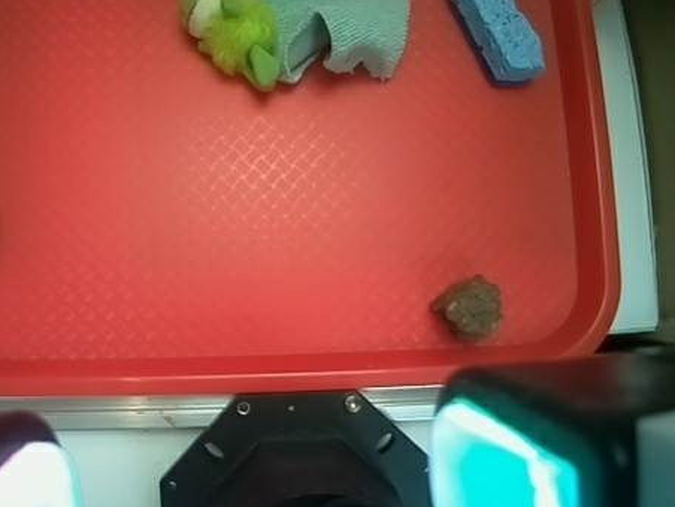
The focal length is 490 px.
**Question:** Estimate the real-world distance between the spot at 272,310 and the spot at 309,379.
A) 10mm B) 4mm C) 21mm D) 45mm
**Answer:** D

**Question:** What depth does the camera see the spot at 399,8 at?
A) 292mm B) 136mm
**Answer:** A

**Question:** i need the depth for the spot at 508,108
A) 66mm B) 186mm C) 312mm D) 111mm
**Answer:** C

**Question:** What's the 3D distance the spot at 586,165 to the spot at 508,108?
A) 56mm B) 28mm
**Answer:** A

